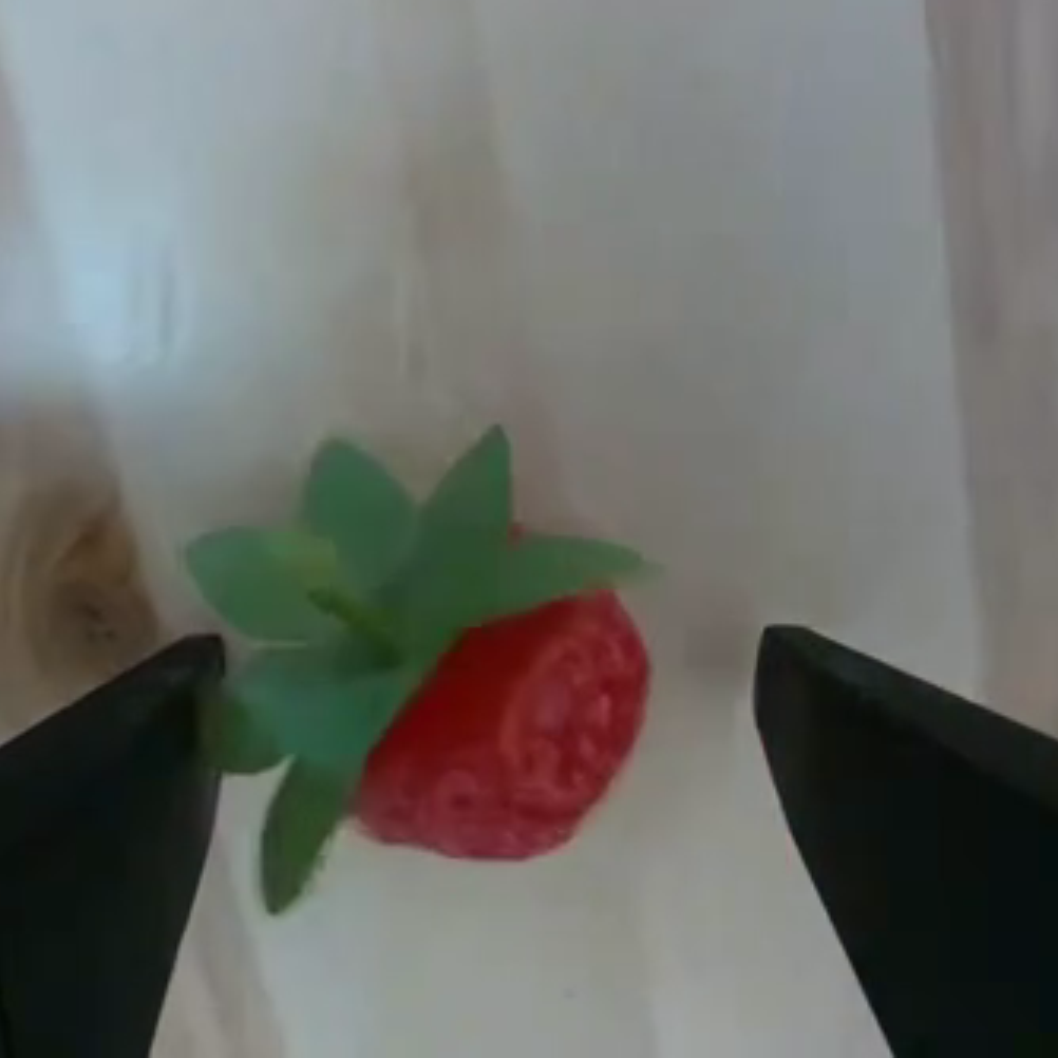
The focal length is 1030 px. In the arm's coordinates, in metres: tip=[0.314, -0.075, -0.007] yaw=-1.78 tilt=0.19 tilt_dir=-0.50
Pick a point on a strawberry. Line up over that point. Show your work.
Strawberry: at (457, 695)
Where the gripper would land: (485, 677)
Error right in the picture ≈ -0.003 m
Error up in the picture ≈ 0.001 m
Picture right, in the arm's axes = (cos(yaw), sin(yaw)) = (cos(-1.78), sin(-1.78)) = (-0.208, -0.978)
Picture up, in the arm's axes = (-sin(yaw), cos(yaw)) = (0.978, -0.208)
Move = error right × picture right + error up × picture up = -0.003 × (-0.208, -0.978) + 0.001 × (0.978, -0.208) = (0.002, 0.003) m
Goal = tip + move = (0.314, -0.075) + (0.002, 0.003) = (0.316, -0.072) m
Length of the move = √(0.002² + 0.003²) = 0.004 m
Lined up to begin with (within 0.02 m)? 0.004 < 0.02, so yes
